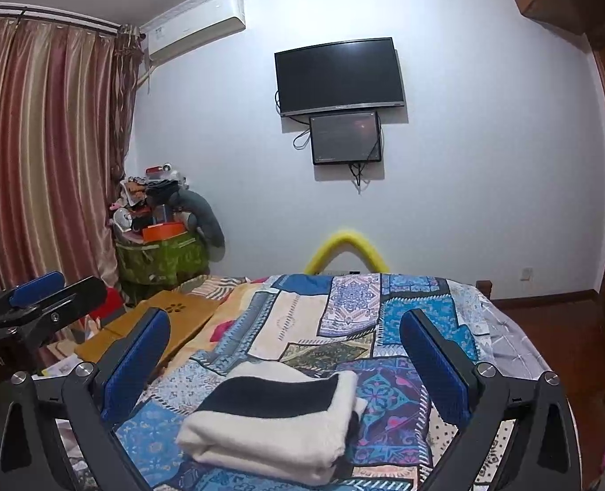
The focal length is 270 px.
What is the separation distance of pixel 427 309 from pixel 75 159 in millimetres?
2141

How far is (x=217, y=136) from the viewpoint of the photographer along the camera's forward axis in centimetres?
173.6

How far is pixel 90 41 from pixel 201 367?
2397 mm

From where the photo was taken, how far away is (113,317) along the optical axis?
3.159ft

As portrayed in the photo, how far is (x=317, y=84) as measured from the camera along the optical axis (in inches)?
54.97

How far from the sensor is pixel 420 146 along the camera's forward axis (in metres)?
1.410

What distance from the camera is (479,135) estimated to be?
128.2 cm

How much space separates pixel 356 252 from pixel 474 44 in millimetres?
1600

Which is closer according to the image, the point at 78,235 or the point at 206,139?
the point at 78,235

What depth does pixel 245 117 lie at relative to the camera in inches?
64.73

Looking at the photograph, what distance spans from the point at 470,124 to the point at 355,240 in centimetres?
102.3

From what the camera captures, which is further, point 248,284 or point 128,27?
point 128,27

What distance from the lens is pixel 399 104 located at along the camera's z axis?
1.314m

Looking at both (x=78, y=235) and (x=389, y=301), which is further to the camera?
(x=78, y=235)

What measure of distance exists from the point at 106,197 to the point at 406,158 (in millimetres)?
2096

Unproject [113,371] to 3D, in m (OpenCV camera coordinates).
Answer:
(-0.057, 0.040, 0.062)

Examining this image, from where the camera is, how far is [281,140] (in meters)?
1.628

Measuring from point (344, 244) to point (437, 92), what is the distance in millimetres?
1118

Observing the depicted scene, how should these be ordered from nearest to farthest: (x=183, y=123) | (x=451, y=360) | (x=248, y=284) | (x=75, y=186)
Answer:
(x=451, y=360) < (x=248, y=284) < (x=75, y=186) < (x=183, y=123)

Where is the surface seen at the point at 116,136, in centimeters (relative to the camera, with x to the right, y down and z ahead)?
(-146.5, -86.2, 167.9)

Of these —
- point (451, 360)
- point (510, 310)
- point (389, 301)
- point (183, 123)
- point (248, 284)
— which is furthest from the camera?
point (183, 123)

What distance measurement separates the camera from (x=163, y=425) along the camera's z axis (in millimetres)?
379

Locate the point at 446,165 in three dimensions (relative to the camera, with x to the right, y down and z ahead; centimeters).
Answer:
(85.3, -46.0, 139.6)
